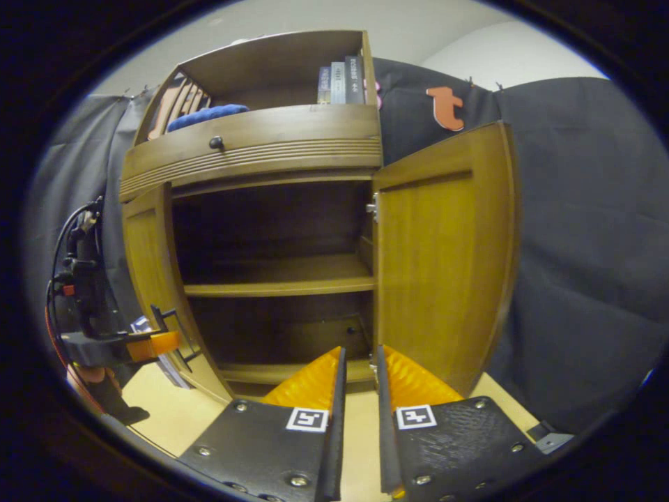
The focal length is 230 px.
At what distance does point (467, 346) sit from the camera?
0.135 meters

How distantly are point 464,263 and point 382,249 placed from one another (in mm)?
197

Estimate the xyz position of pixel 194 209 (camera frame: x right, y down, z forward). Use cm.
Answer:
(-44.4, -14.8, 59.1)

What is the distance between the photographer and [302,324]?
2.430 feet

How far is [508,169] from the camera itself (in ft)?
0.287

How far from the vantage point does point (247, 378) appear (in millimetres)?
435

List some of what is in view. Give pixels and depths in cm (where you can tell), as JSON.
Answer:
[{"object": "knob", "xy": [215, 143], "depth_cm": 28.7}, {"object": "shelf", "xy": [281, 283], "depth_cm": 39.6}, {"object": "light wooden floor", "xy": [169, 411]}, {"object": "blue cloth", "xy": [208, 114], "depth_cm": 31.7}]

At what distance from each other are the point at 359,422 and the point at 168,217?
56.4 centimetres

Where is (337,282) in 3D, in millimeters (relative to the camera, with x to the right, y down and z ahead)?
(5, 63, 398)

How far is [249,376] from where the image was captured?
17.56 inches

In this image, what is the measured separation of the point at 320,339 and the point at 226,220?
0.504 meters

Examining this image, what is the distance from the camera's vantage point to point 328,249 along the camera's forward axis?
67.1cm

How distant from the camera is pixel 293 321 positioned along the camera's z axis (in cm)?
76.1

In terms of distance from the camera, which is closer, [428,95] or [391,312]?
[391,312]

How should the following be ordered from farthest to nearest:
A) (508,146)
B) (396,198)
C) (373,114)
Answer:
(373,114)
(396,198)
(508,146)

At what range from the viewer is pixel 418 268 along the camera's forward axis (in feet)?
0.735

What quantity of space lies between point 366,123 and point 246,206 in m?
0.440

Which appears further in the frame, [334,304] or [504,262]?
[334,304]
